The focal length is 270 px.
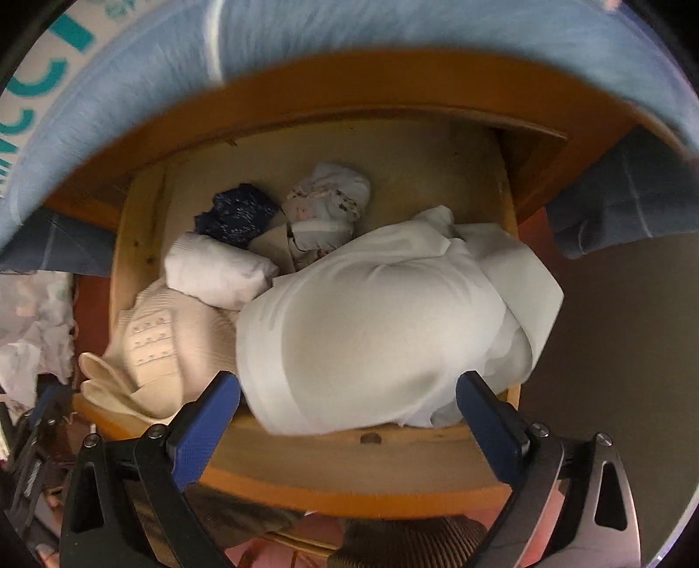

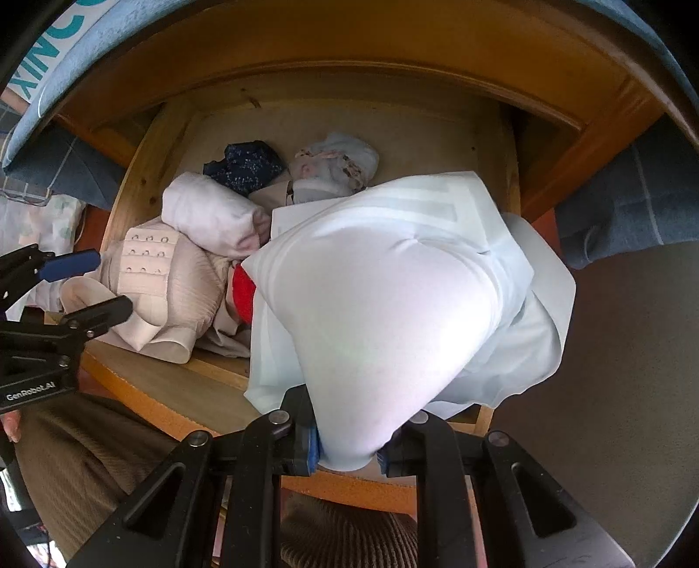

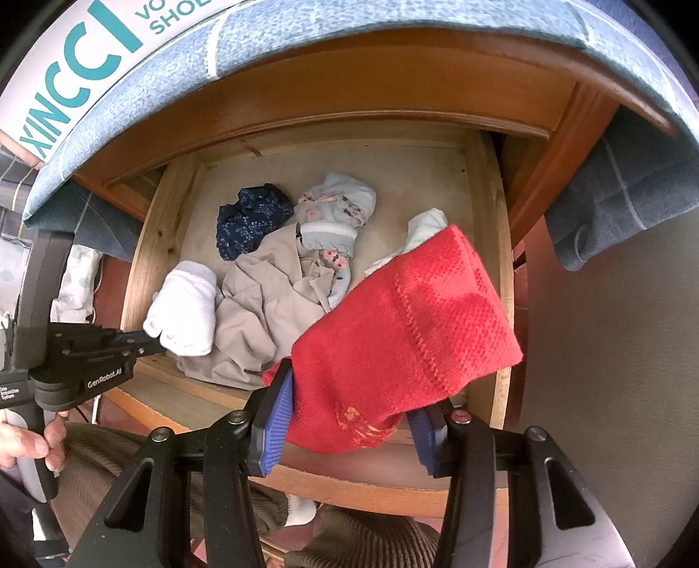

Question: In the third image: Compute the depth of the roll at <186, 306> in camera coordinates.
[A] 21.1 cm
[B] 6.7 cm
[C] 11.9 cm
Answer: [A]

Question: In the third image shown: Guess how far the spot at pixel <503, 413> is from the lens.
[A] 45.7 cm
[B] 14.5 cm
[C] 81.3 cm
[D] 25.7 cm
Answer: [B]

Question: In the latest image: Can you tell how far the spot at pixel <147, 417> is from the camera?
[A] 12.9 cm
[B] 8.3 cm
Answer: [A]

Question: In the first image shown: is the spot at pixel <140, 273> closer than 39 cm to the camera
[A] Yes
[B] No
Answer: [A]

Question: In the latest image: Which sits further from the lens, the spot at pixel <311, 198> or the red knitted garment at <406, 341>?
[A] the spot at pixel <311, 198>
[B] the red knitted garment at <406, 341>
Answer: [A]

